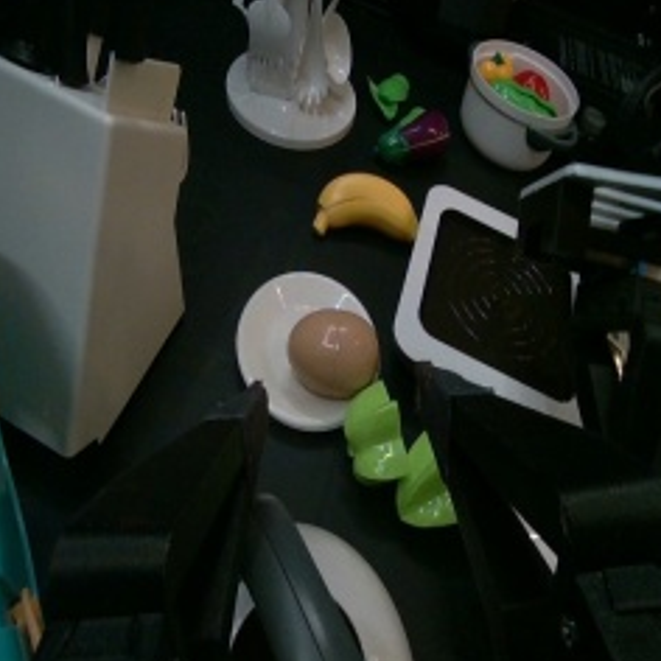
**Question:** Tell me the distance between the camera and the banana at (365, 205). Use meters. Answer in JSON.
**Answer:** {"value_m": 0.373}

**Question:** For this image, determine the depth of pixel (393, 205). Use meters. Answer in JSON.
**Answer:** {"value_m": 0.374}

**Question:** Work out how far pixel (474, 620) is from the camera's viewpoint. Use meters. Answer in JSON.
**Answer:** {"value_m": 0.252}

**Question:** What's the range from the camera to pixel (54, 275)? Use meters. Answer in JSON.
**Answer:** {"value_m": 0.214}

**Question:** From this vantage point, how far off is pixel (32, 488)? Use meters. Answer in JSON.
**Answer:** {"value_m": 0.250}

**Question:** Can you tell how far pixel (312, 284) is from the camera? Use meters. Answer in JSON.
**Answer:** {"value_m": 0.339}

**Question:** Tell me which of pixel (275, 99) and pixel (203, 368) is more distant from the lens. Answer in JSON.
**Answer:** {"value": "pixel (275, 99)"}

